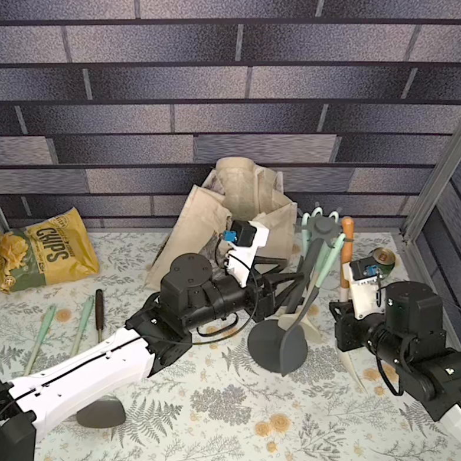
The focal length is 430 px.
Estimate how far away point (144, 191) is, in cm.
116.7
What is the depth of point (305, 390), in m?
0.93
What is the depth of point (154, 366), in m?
0.58
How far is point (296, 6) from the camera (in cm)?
83.0
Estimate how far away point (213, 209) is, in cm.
92.1
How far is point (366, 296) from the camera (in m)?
0.66
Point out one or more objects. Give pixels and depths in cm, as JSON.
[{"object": "yellow green chips bag", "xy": [60, 247], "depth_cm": 109.7}]
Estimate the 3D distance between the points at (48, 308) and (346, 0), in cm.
92.9
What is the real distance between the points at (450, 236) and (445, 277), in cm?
10.9
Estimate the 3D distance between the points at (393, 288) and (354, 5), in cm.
59.3
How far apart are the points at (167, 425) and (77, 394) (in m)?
0.44
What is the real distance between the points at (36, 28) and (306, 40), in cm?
54.7
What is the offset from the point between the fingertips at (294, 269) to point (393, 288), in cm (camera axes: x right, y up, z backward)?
11.1, -2.7, 9.9
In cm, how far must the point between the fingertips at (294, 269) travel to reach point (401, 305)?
17.1
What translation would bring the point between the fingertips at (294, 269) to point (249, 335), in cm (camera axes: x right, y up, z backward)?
-2.1, -15.6, -32.8
